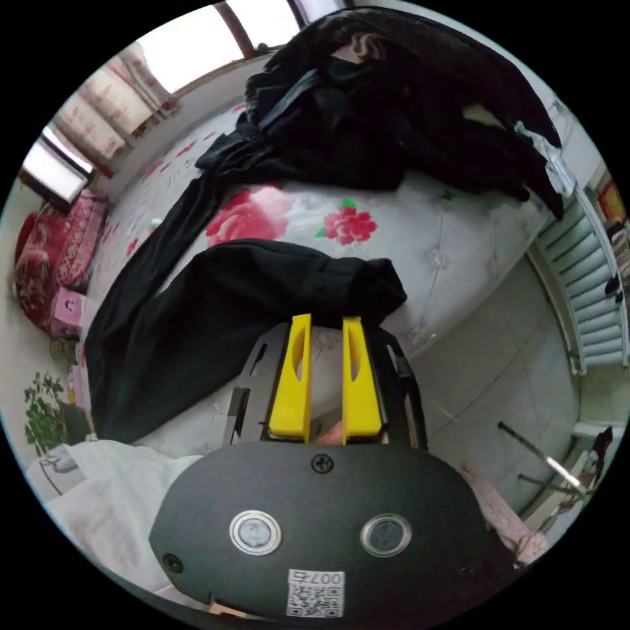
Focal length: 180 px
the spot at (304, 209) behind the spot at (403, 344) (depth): 83 mm
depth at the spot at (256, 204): 389 mm
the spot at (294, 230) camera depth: 347 mm
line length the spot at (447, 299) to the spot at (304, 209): 337 mm
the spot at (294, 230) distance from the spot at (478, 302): 391 mm
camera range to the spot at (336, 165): 318 mm
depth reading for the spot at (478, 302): 268 mm
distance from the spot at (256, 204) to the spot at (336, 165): 213 mm
